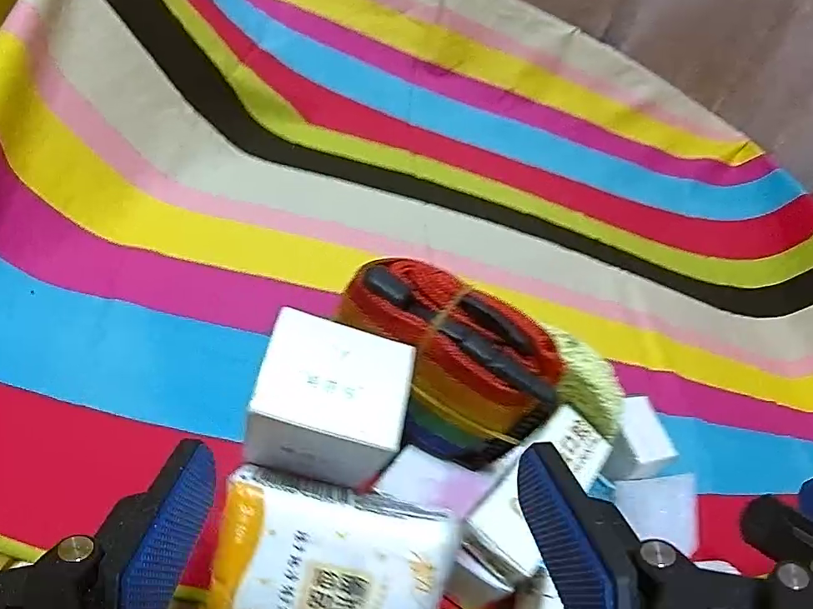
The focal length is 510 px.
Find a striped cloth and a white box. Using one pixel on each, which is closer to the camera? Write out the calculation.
Striped cloth: pixel (204, 115), depth ≈ 34.3 cm
White box: pixel (333, 386), depth ≈ 14.0 cm
Depths: 14.0 < 34.3
Closer to the camera: white box
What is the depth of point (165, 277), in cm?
25.8
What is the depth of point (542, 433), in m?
0.20
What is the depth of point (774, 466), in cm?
31.6
